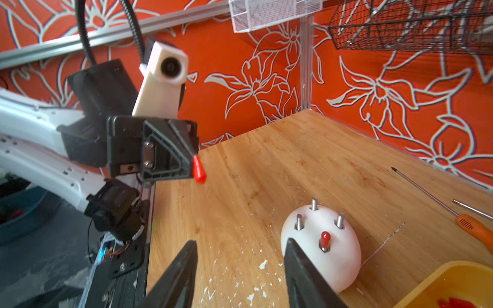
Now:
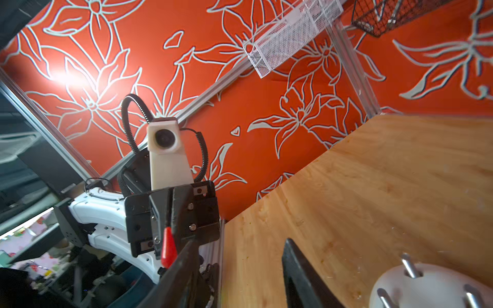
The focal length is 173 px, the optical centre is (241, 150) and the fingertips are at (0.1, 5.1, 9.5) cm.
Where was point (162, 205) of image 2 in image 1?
[169, 134]
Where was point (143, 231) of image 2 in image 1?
[128, 154]
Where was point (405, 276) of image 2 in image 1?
[309, 209]
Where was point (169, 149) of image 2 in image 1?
[171, 80]
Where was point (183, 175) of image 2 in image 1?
[169, 109]
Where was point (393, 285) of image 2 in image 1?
[302, 214]
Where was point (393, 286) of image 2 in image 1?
[303, 214]
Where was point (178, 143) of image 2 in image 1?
[182, 77]
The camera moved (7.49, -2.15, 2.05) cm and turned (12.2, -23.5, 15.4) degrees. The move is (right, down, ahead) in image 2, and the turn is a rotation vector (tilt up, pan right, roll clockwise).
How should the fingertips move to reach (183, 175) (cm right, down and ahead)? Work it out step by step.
Match in image 1: (169, 109)
Lens distortion: small
With the camera's turn undone = (169, 109) rotated by (-12.2, 23.5, -15.4) degrees = (241, 158)
Disparity in x = 241 - 183 = 58 px
Pixels from centre = 241 - 241 = 0 px
Depth = (focal length · move right - pixels from centre · move ahead) / disparity = (173 · 7.49 - 0 · 2.05) / 58 = (1295.77 - 0) / 58 = 1295.77 / 58 = 22.3 cm
Right of the camera ≈ -7.5 cm
Down from the camera ≈ 3.0 cm
Offset = (right, down, depth) - fingertips = (-7.5, 3.0, 22.3) - (0.1, 5.1, 9.5) = (-7.6, -2.1, 12.8) cm
Is that point where the fingertips would close? no
